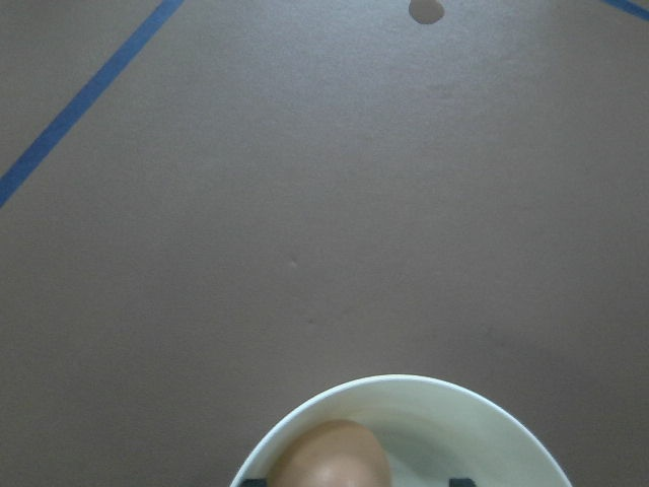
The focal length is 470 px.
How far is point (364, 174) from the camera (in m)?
0.242
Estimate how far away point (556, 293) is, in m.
0.226
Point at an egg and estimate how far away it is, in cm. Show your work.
Location: (339, 454)
Endpoints: (283, 453), (384, 453)
Apparent span = 384 - 283 = 101 px
Physical span ≈ 3.5 cm
Distance = focal length · physical span / apparent span = 470 · 3.5 / 101 = 16.3 cm
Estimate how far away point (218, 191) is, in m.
0.230
